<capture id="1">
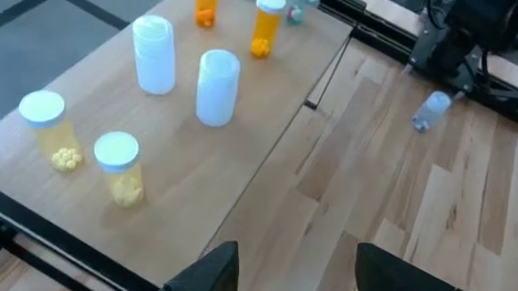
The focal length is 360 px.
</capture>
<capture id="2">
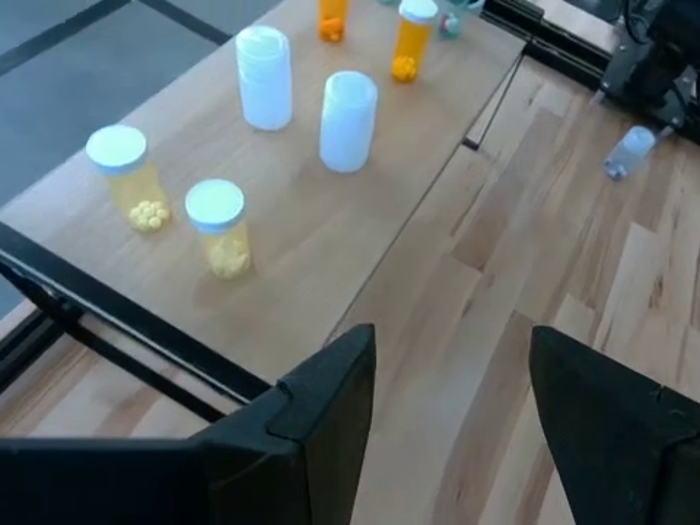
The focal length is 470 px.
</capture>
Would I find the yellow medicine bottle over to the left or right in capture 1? left
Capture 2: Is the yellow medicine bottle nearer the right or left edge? left
